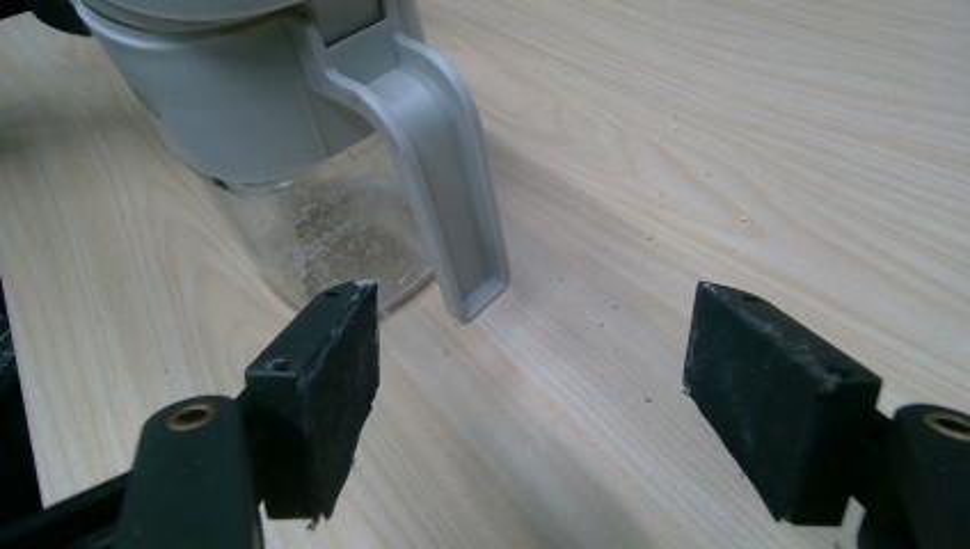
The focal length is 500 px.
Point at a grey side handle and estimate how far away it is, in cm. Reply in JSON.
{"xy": [376, 72], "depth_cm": 11.1}
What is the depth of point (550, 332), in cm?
16.8
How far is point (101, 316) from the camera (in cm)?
19.5
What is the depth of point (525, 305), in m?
0.18
